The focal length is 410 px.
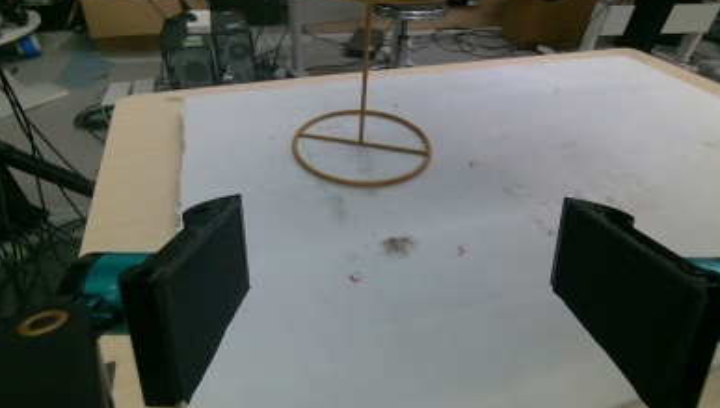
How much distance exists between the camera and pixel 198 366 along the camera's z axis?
7.6 cm

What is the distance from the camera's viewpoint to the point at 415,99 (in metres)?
0.57

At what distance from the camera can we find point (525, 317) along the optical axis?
303 millimetres

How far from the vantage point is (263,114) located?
1.710ft

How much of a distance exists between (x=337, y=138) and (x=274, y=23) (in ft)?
8.72

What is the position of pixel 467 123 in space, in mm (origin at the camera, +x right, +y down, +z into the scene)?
(141, -104, 525)

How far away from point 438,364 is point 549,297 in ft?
0.37

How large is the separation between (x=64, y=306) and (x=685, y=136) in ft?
2.20

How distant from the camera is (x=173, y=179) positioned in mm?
436

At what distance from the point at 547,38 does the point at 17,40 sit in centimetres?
310.0

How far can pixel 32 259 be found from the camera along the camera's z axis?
3.376 ft

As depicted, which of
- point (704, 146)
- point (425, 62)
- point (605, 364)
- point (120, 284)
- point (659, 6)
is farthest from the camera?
point (425, 62)

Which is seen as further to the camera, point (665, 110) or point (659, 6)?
point (659, 6)

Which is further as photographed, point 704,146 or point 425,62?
point 425,62

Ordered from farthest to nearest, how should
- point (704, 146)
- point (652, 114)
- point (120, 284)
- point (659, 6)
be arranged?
point (659, 6) → point (652, 114) → point (704, 146) → point (120, 284)

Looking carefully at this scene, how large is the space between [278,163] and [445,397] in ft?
0.94

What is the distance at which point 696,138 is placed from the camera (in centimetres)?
52.3

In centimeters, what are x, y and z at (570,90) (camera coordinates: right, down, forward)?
(32.7, -17.6, 62.1)

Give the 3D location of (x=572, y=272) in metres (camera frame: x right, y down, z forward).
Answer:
(0.050, 0.016, 0.094)

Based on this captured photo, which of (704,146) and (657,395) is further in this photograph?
(704,146)

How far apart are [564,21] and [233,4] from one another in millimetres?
2146

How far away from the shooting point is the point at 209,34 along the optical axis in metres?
1.57

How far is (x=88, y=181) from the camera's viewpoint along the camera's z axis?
3.929 feet
